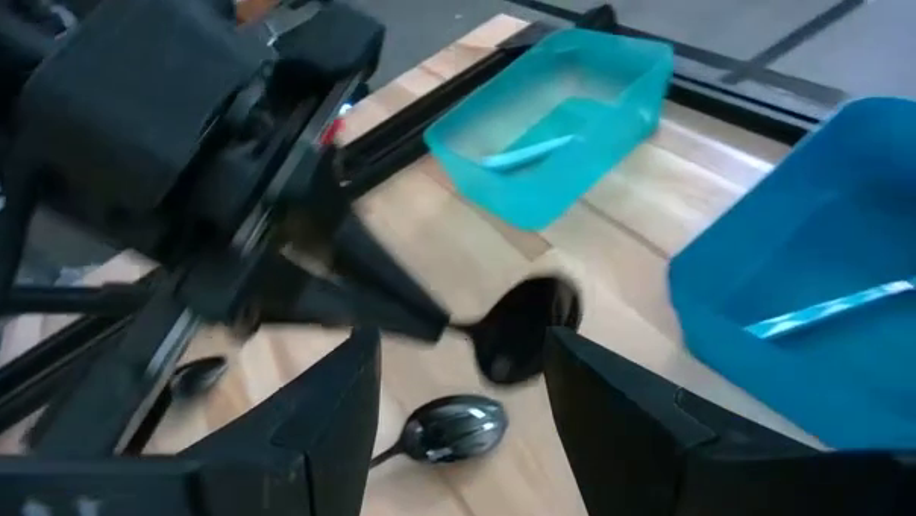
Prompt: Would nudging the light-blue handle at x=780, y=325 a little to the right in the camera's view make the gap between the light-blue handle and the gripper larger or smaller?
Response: larger

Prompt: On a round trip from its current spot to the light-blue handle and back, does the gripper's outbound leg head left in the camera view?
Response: no

